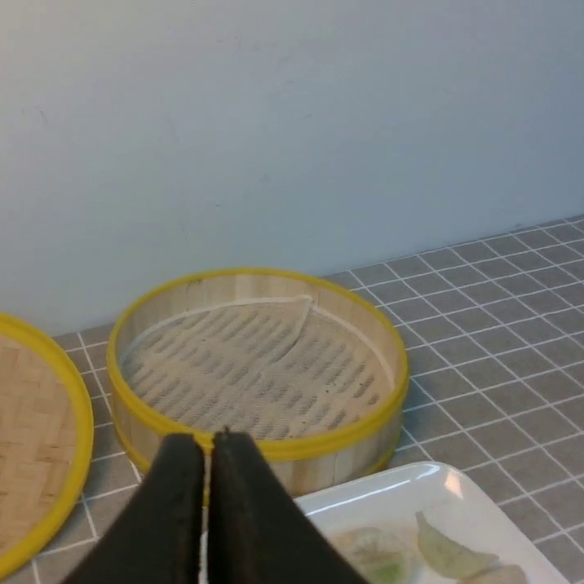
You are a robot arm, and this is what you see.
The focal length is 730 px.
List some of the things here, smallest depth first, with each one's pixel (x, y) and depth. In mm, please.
- beige dumpling: [448, 558]; 512 mm
- round bamboo basket: [316, 374]; 667 mm

